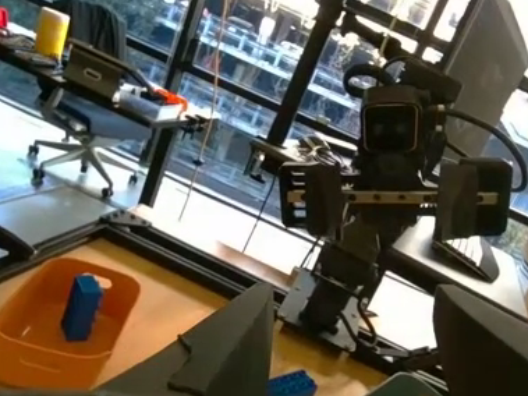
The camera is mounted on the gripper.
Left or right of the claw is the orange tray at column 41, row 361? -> Left
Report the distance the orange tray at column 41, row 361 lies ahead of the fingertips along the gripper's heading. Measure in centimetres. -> Roughly 22.8 centimetres
